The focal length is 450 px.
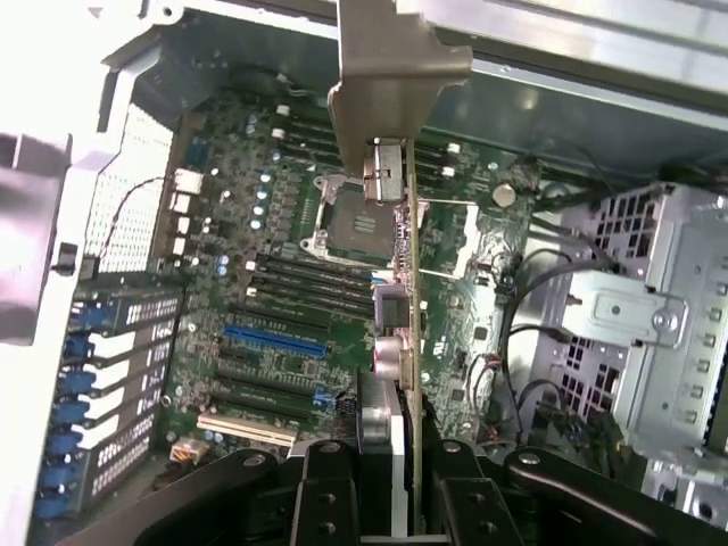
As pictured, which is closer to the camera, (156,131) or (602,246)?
(156,131)

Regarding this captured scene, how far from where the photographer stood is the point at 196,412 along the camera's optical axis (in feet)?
1.301

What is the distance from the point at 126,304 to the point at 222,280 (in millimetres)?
105

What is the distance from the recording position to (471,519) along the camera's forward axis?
0.077 metres

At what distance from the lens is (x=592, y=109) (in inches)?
10.32

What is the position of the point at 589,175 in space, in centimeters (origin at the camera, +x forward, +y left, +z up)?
(40.1, -20.5, 9.3)

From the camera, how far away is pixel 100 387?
0.289 meters

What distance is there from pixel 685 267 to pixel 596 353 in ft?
0.298

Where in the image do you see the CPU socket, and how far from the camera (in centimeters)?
(342,215), 38.9 centimeters

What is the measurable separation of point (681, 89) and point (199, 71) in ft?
0.989

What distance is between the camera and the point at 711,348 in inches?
12.46

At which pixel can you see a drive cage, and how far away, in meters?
(647, 330), 0.315 meters

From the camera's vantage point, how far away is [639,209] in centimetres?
34.1

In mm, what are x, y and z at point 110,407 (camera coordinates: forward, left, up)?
(307, 174, -90)

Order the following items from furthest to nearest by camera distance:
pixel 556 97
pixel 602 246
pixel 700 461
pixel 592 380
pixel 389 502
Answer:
1. pixel 602 246
2. pixel 592 380
3. pixel 700 461
4. pixel 556 97
5. pixel 389 502

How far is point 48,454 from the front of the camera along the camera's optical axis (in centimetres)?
26.8

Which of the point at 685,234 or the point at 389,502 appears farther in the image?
the point at 685,234

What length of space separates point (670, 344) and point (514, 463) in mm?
286

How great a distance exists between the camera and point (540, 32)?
39.7cm
